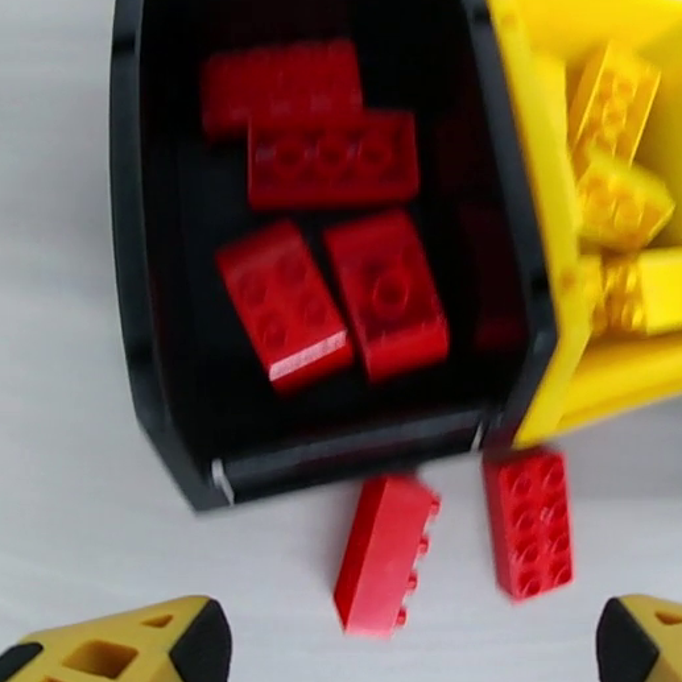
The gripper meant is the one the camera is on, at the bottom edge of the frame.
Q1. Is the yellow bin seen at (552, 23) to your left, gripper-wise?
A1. no

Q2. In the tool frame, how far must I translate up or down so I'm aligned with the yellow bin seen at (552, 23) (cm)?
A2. up 12.6

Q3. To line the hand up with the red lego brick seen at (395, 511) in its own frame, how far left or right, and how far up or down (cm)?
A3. left 0.2, down 5.1

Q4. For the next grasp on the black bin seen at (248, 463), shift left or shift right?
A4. left

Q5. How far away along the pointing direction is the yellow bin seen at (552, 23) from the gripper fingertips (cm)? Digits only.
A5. 17.8

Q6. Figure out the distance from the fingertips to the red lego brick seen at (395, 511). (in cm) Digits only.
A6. 10.6

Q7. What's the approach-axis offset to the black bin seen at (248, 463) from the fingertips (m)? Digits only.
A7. 0.078

